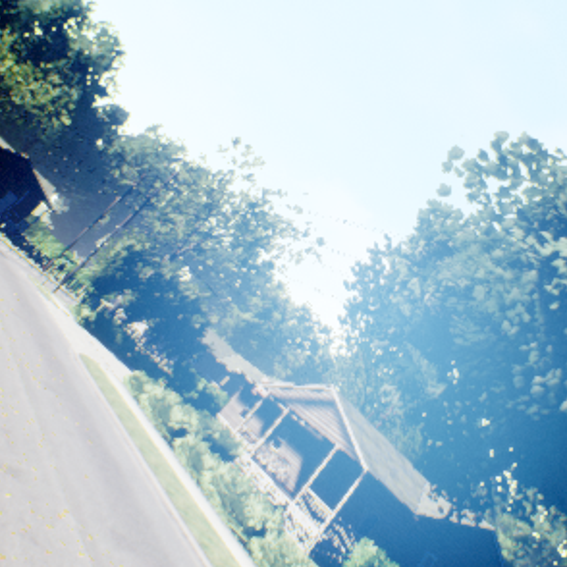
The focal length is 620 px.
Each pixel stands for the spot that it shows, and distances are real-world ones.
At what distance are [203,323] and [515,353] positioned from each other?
31530mm

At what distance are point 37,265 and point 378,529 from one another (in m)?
38.2

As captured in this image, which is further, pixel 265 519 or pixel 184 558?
pixel 265 519

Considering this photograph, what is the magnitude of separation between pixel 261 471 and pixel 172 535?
18.7 m

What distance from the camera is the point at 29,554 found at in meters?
9.40

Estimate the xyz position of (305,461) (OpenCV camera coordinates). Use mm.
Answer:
(1681, 10941, 39577)

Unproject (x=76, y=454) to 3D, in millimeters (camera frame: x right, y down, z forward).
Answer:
(-4659, 3877, 15438)

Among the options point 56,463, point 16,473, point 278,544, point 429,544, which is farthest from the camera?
point 429,544

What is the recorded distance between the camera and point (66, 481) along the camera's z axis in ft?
43.5

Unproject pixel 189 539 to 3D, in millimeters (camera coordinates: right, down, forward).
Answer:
(-2160, 6237, 16272)

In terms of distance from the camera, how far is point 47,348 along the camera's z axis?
981 inches

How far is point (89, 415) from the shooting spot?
2022cm

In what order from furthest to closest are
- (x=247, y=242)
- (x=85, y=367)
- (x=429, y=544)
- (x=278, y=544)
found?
1. (x=247, y=242)
2. (x=429, y=544)
3. (x=85, y=367)
4. (x=278, y=544)

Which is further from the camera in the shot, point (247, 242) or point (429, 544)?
point (247, 242)

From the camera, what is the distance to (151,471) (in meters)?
19.3

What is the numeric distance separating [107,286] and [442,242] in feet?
89.7

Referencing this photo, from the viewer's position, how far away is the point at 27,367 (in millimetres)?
19539

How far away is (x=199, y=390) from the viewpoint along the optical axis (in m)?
48.1

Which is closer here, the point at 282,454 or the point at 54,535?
the point at 54,535

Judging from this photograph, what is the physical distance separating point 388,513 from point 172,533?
2027 centimetres

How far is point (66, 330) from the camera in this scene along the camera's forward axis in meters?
33.3

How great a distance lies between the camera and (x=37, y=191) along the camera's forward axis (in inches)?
2587

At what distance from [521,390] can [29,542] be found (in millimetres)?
12113
